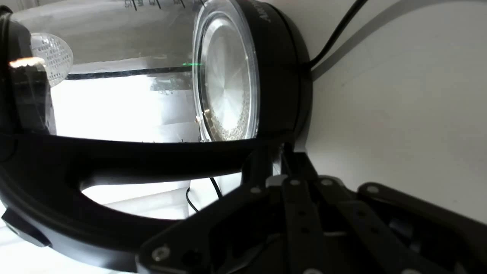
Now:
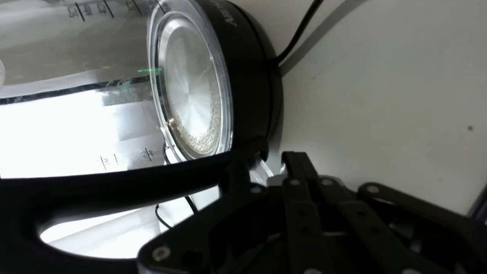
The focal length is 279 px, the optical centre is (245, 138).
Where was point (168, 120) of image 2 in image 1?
[204, 110]
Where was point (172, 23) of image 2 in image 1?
[216, 22]
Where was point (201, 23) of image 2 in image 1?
[240, 24]
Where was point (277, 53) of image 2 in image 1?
[310, 57]
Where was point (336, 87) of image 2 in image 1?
[364, 96]
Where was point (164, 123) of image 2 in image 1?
[200, 112]
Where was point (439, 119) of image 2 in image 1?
[461, 139]
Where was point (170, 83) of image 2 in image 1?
[209, 76]
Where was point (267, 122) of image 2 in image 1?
[293, 123]
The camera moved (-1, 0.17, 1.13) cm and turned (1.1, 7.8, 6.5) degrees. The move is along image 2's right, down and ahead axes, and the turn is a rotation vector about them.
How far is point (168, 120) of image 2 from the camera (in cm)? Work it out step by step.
Same point in image 1: (204, 110)
Lens distortion: small
With the camera's turn undone = (204, 110) rotated by (-1.1, -7.8, -6.5) degrees = (162, 122)
Disparity in x = 162 − 168 = -6 px, too small to triangulate
Depth by eye ≈ 28.8 cm
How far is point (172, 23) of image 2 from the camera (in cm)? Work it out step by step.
Same point in image 1: (216, 22)
Lens distortion: small
With the camera's turn undone = (216, 22) rotated by (-1.1, -7.8, -6.5) degrees = (164, 31)
Disparity in x = 164 − 172 = -8 px, too small to triangulate
Depth by eye ≈ 22.6 cm
